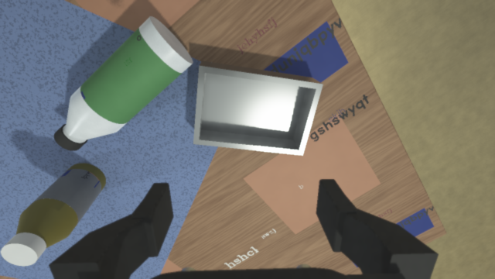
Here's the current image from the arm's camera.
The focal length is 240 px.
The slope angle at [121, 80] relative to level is 7 deg.
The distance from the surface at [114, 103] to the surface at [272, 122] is 19 cm.
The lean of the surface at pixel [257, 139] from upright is 1 deg.
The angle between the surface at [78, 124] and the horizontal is 25 deg.
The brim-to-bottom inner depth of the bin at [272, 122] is 3 cm.
